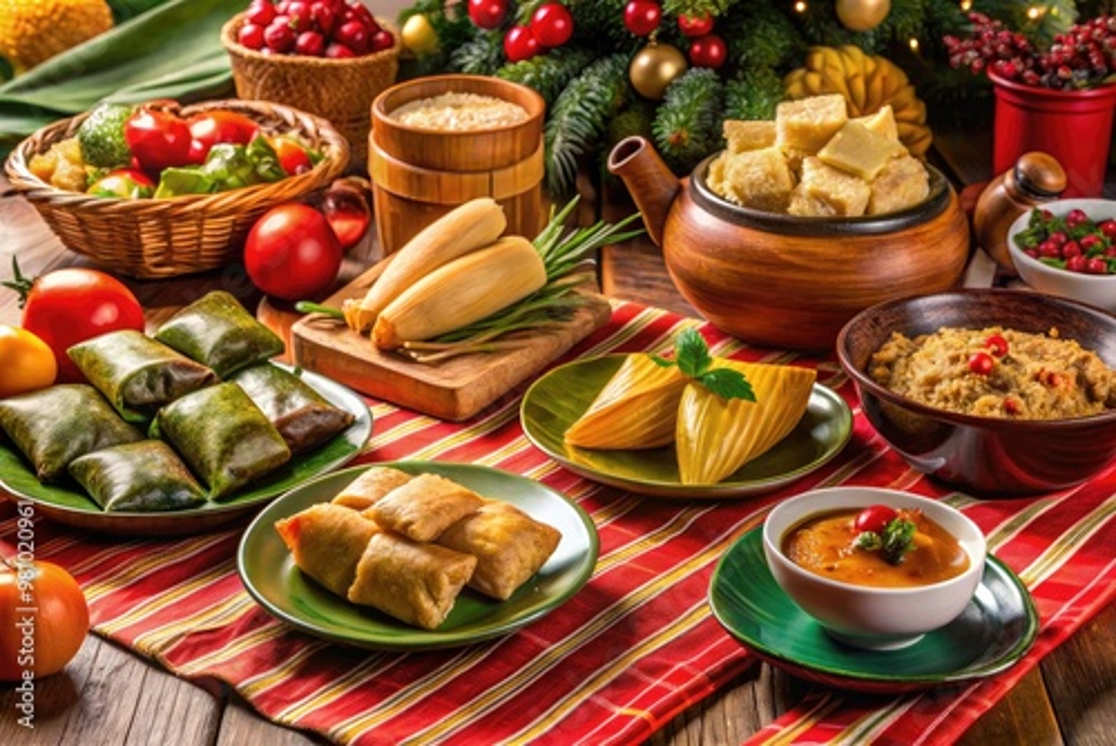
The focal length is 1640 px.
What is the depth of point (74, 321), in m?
2.400
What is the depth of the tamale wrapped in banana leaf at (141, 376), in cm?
216.8
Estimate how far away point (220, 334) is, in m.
2.271
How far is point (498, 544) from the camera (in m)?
1.799
